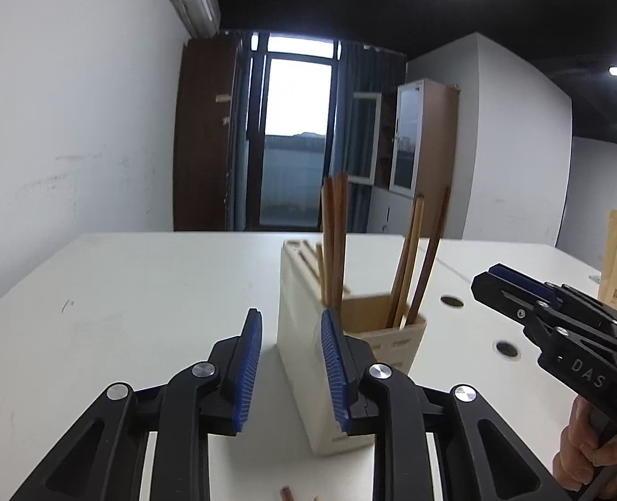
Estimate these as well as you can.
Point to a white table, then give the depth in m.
(123, 305), 0.4 metres
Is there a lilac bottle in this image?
No.
